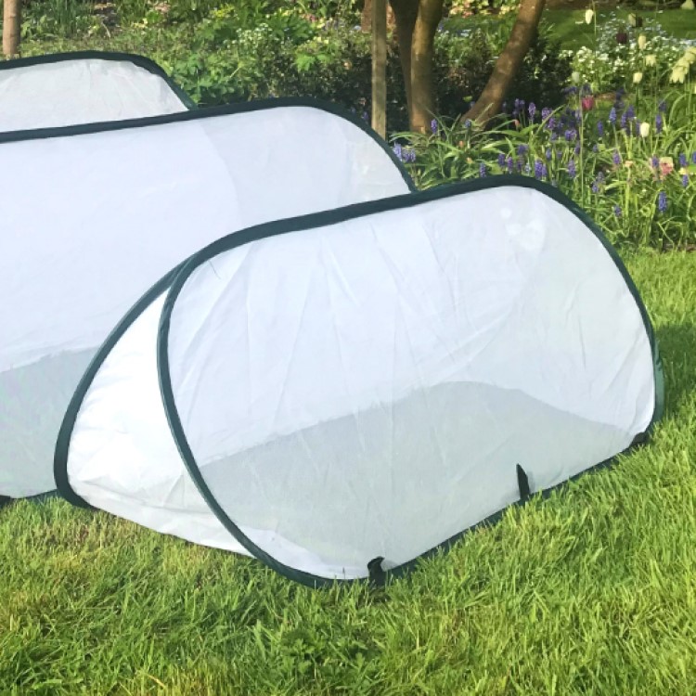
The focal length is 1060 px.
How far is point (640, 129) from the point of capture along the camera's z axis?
4.65 metres

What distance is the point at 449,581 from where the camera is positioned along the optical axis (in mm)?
2404

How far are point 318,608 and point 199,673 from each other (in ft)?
1.01

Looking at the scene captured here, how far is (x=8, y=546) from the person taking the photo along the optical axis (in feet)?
8.70

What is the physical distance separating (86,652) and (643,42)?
154 inches

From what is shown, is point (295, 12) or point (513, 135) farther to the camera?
point (295, 12)

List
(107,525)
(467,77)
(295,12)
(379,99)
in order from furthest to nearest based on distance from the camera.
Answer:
(295,12) > (467,77) > (379,99) > (107,525)

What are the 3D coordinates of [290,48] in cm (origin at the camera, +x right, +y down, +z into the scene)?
(-40, -212, 753)

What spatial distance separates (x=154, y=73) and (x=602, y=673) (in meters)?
3.14

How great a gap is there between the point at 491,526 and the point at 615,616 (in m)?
0.45

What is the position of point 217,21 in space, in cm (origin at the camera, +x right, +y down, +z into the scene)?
(-110, -275, 896)

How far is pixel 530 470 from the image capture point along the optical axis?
278cm

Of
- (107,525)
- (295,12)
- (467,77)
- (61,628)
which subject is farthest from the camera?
(295,12)

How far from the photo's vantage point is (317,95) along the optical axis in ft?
22.3

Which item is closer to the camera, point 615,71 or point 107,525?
point 107,525

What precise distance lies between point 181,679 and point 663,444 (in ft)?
5.12

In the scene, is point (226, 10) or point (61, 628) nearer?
point (61, 628)

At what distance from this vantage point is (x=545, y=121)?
518 centimetres

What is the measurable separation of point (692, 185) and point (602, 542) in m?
2.65

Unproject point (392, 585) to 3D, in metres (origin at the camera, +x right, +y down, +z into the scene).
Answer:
(0.10, 0.54, 2.44)

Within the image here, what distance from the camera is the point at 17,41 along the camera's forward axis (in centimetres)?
804

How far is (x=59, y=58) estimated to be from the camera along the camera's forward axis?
13.3ft

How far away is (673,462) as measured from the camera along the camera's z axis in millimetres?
2896
